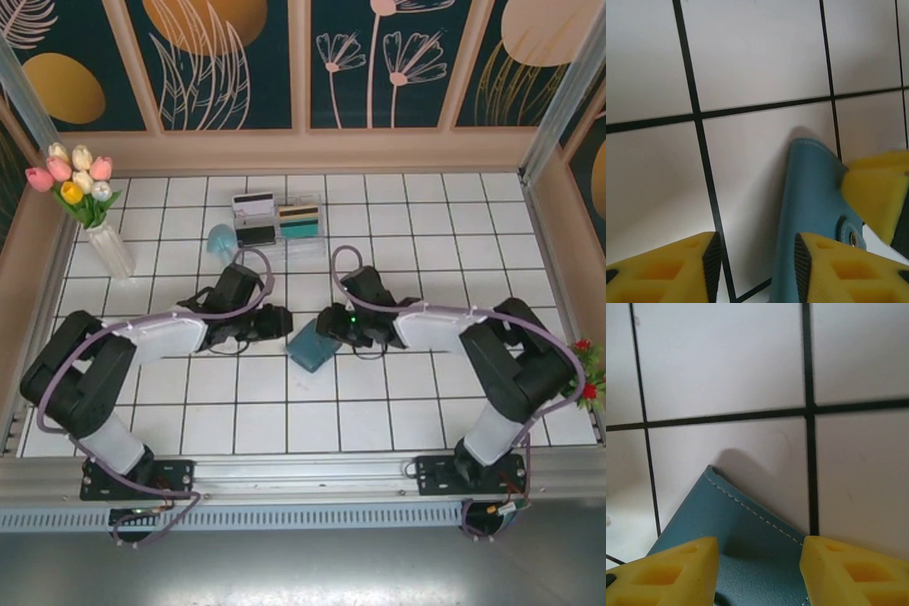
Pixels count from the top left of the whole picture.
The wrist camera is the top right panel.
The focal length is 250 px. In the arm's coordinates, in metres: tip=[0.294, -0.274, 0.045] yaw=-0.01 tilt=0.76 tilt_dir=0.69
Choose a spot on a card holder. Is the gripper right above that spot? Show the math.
Card holder: pixel (815, 202)
Going straight down, the gripper lands at: (713, 221)
Gap right in the image ≈ 0.055 m
Gap up in the image ≈ 0.007 m
Image right, in the arm's axes = (cos(yaw), sin(yaw)) = (cos(-0.01), sin(-0.01)) = (1.000, -0.010)
Image up, in the arm's axes = (-sin(yaw), cos(yaw)) = (0.010, 1.000)
Move = gap right × image right + gap up × image up = 0.055 × (1.000, -0.010) + 0.007 × (0.010, 1.000) = (0.055, 0.006) m
New position = tip + move = (0.294, -0.274) + (0.055, 0.006) = (0.349, -0.268) m
Length of the move = √(0.055² + 0.006²) = 0.055 m
Lined up (within 0.02 m)? 0.055 ≥ 0.02, so no
